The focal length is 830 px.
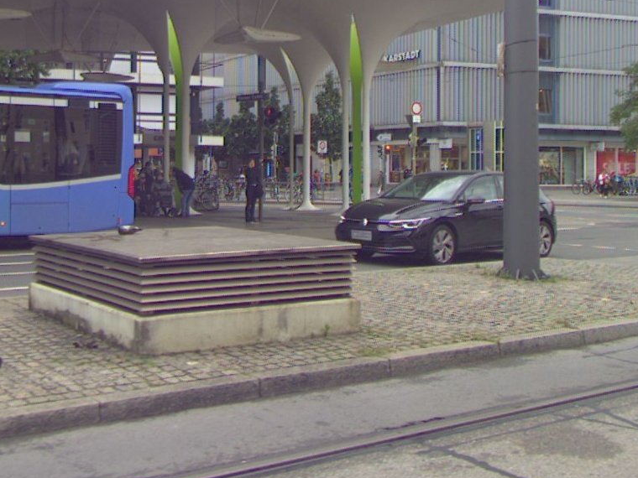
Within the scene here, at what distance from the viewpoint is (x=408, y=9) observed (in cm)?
2513

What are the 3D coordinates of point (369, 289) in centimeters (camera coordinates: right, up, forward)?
(48, -49, 874)

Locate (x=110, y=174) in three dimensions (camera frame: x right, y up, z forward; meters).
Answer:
(-3.93, 1.15, 15.24)

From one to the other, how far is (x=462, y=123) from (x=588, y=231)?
41778mm

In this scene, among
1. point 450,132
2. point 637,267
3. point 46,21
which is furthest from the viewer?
point 450,132

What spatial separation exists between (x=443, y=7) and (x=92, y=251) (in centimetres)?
2263

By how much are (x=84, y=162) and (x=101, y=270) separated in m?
9.45

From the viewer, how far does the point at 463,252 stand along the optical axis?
13.8 m

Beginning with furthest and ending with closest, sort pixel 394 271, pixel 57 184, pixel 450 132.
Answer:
pixel 450 132 → pixel 57 184 → pixel 394 271

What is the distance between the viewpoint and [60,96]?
14.5 meters

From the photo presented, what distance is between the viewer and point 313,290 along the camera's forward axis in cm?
670

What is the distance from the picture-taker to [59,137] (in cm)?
1518

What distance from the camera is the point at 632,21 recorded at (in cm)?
6661

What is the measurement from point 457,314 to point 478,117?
161 ft

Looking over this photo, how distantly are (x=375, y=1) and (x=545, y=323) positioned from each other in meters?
18.3

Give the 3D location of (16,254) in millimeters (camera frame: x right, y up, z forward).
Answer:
(-4606, -263, 12142)

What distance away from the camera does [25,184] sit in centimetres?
1411

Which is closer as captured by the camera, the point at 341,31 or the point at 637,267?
the point at 637,267

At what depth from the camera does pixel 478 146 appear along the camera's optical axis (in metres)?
55.3

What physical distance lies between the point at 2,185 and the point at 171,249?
9.24 meters

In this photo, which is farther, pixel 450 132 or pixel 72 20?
pixel 450 132

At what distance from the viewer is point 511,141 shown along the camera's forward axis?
427 inches

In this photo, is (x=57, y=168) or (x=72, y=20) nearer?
(x=57, y=168)
